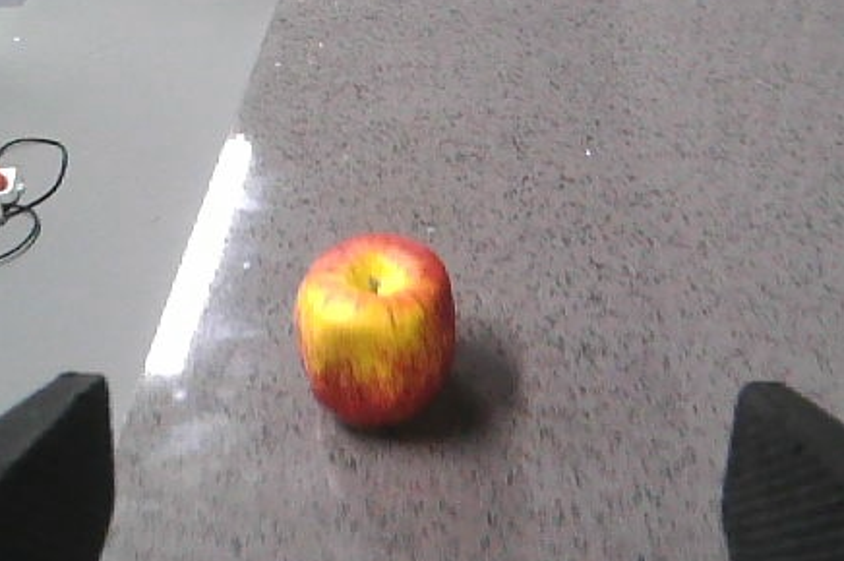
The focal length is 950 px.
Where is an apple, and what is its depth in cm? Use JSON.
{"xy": [376, 310], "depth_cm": 37.3}
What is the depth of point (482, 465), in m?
0.395
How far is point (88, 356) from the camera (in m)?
1.577
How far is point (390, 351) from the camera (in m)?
0.373
